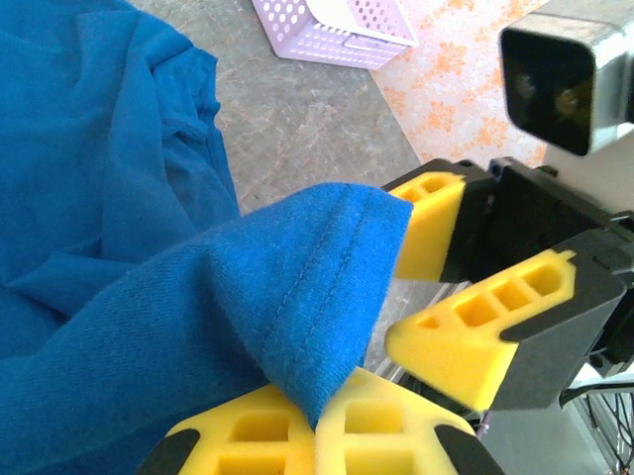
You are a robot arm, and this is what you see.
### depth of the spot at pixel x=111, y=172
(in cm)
I'd estimate 26.9 centimeters.

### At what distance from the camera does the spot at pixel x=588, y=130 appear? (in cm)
Approximately 12.2 centimeters.

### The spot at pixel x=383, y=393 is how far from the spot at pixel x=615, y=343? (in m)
Roughly 0.122 meters in a straight line.

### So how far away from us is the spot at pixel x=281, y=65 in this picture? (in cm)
The camera is 50.1 centimeters from the spot at pixel x=281, y=65.

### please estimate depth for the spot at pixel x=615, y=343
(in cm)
Looks like 14.1 centimeters.

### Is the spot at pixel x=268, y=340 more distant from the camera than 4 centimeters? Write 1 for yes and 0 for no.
1

